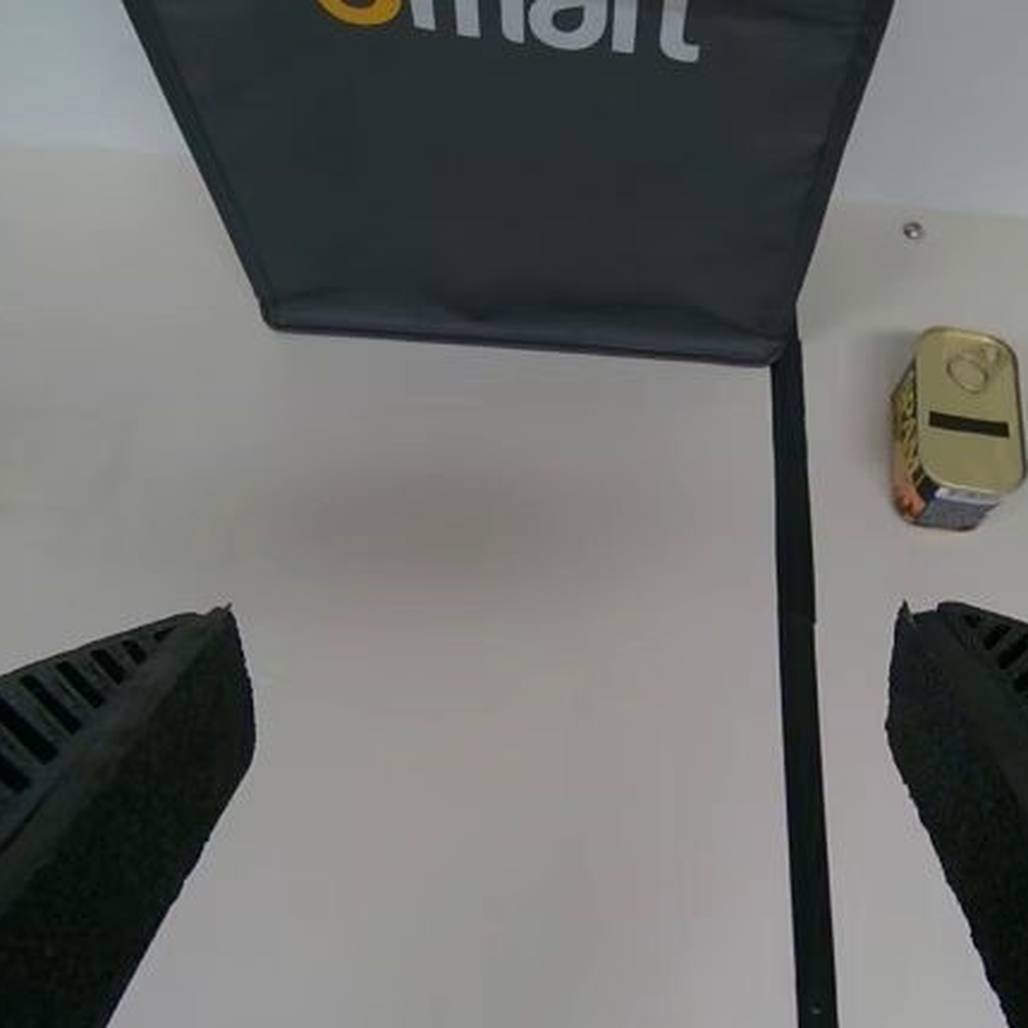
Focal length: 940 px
> Say someone nudges the black strip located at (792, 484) straight toward the middle of the picture. Would it slide left or right?
Options: right | left
left
> To tow the black strip further from the centre of the photo, which side of it should the rope be tied to, left or right?
Options: right | left
right
